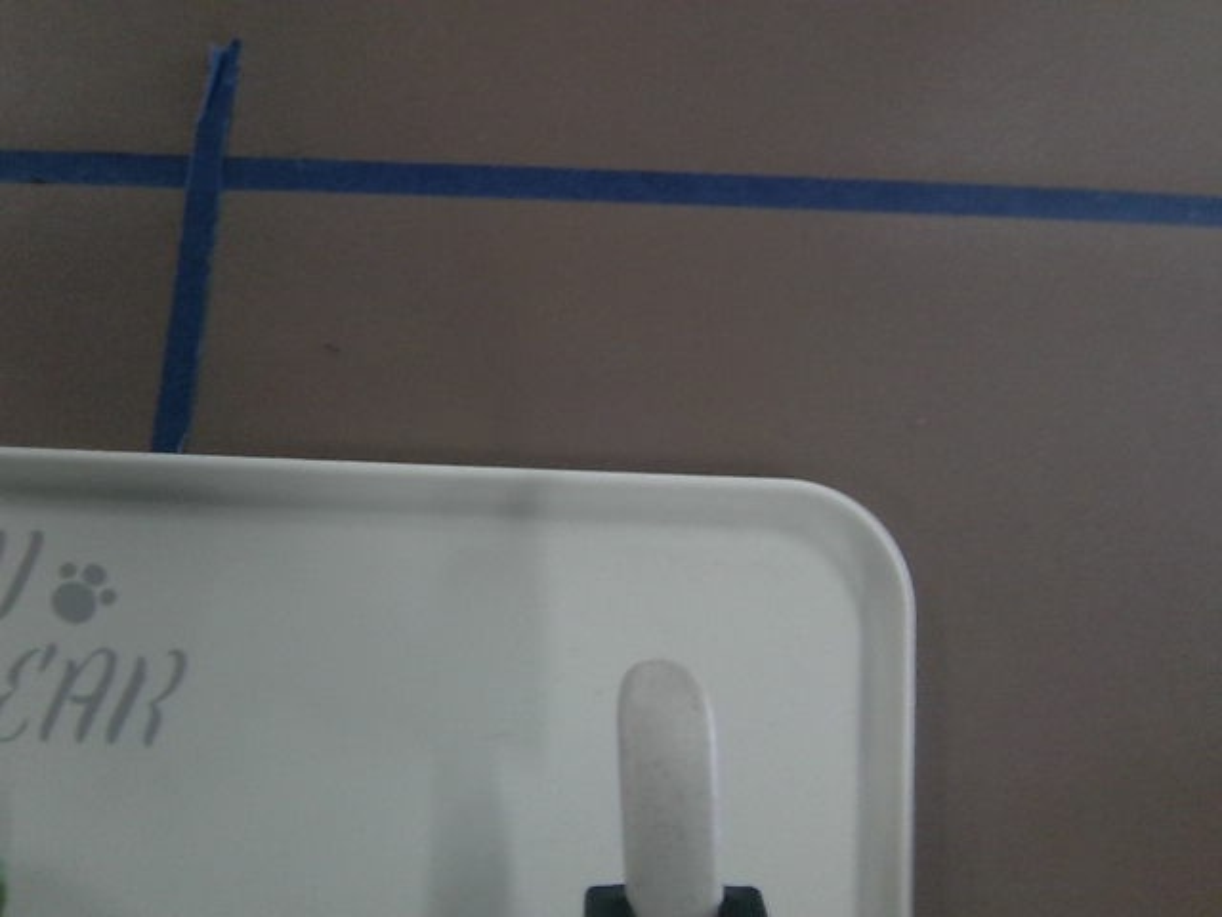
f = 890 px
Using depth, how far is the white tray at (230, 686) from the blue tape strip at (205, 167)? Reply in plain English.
Straight-line distance, the white tray at (230, 686) to the blue tape strip at (205, 167): 0.146 meters.

